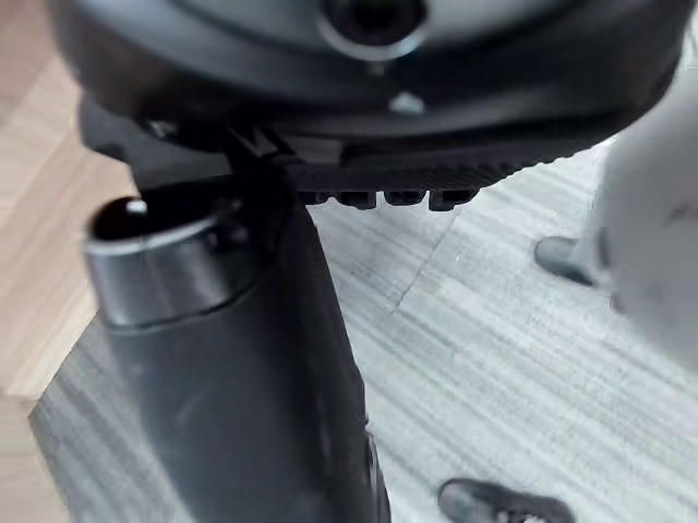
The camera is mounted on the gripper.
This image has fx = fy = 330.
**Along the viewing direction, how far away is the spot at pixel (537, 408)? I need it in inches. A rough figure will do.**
~19 in

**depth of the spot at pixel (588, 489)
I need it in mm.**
~434 mm

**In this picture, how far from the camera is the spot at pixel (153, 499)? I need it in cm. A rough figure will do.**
~63 cm

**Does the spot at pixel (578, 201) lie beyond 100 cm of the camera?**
no

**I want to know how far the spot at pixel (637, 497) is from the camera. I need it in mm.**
~417 mm

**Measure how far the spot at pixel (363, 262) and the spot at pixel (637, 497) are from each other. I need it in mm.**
~503 mm

